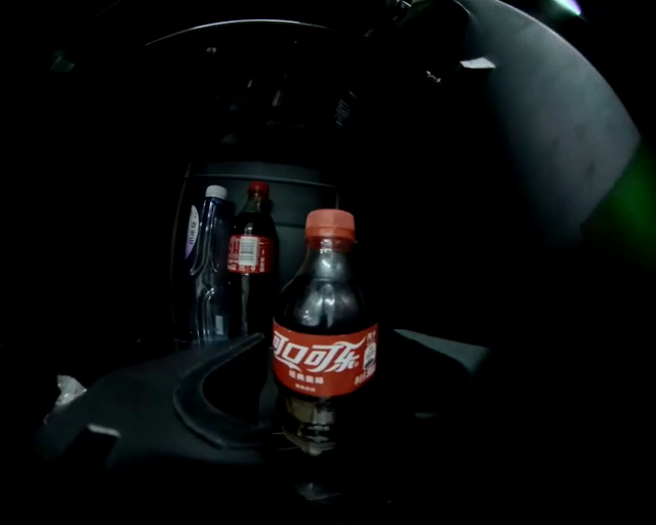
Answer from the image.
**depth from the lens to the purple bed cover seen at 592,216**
I can't answer that: there isn't a purple bed cover in the photo.

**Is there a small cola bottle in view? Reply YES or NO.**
YES

